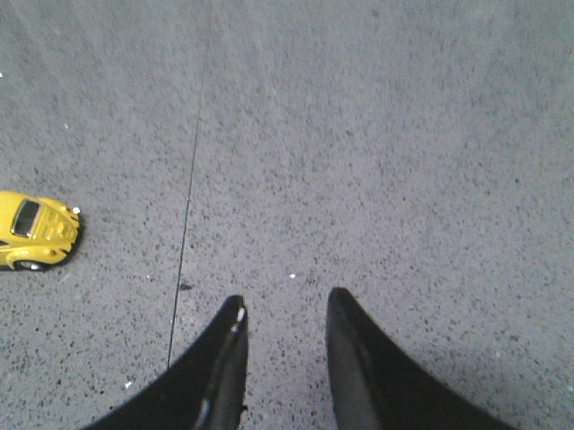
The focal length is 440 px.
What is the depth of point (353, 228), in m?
0.300
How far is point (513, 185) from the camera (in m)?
0.317
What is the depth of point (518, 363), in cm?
24.7
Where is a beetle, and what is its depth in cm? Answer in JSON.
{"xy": [39, 226], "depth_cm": 27.9}
